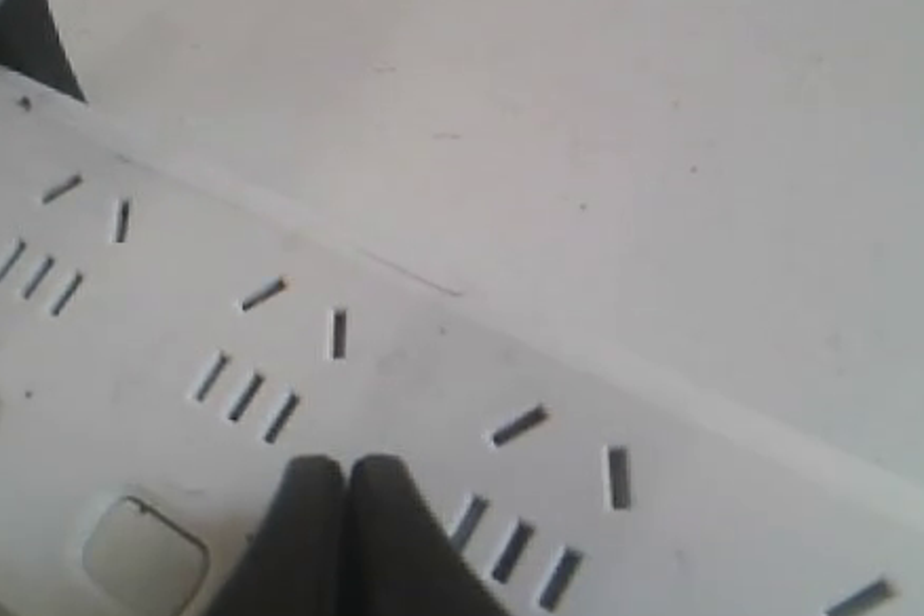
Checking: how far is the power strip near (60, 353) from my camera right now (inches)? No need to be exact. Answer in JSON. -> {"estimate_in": 5}
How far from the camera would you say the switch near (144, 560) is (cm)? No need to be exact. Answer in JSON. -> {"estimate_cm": 13}
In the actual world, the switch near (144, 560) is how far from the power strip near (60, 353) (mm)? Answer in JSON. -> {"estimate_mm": 30}
